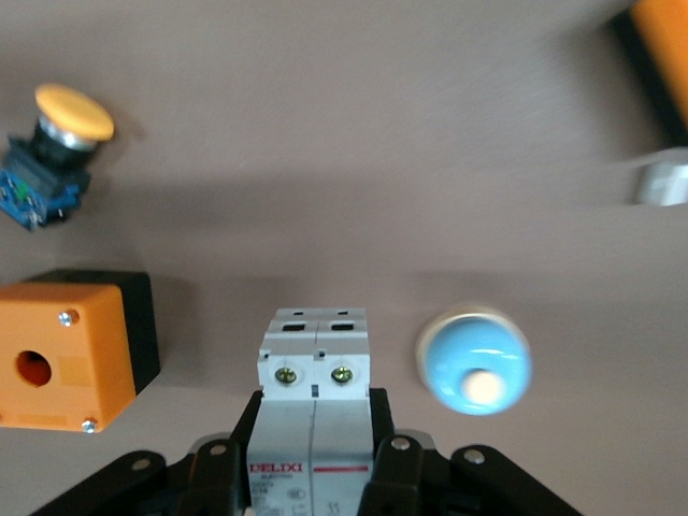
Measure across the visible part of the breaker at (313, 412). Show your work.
True size ≈ 3.7 cm
Edges: (258, 412), (371, 412)
Size in pixels = 371 - 258 = 113 px
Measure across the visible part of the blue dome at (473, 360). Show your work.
True size ≈ 6.2 cm
Edges: (466, 308), (481, 415)
Size in pixels = √((481 - 466)² + (415 - 308)²) = 108 px
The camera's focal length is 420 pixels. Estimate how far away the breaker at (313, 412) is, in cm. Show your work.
Depth = focal length · true size / size in pixels = 420 · 3.7 / 113 = 13.8 cm
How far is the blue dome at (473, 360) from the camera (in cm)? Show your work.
Depth = focal length · true size / size in pixels = 420 · 6.2 / 108 = 24.1 cm
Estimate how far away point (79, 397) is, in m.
0.23
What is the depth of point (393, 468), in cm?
10.5
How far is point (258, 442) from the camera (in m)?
0.12
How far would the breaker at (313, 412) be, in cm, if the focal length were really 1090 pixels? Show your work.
Depth = focal length · true size / size in pixels = 1090 · 3.7 / 113 = 35.7 cm
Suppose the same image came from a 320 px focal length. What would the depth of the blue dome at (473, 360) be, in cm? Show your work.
Depth = focal length · true size / size in pixels = 320 · 6.2 / 108 = 18.4 cm
